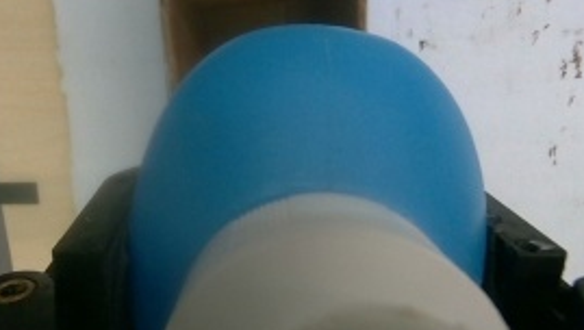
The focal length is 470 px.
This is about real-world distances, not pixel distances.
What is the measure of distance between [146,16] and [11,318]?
1.177ft

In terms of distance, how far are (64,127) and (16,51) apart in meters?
0.076

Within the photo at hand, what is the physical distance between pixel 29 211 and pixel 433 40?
0.381 metres

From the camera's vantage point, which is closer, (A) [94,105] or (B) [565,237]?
(A) [94,105]

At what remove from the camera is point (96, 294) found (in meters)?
0.069

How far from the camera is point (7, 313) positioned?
0.059 metres

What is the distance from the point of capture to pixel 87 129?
389 millimetres

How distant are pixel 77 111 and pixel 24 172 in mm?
77

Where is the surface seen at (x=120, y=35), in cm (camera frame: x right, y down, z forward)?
(-14.3, -10.8, 37.8)

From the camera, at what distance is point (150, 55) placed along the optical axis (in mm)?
383

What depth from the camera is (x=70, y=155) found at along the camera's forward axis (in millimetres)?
396

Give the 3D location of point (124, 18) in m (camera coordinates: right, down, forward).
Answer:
(-0.139, -0.122, 0.375)

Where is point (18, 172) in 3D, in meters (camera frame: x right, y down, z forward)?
(-0.246, 0.007, 0.396)

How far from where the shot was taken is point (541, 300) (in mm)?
82

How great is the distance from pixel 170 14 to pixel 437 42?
0.250m

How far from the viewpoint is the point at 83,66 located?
0.379 meters

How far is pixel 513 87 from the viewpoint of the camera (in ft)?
1.347

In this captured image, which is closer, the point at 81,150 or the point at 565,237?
the point at 81,150

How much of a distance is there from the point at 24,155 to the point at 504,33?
1.376 feet

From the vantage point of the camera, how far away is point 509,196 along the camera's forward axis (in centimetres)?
42.8
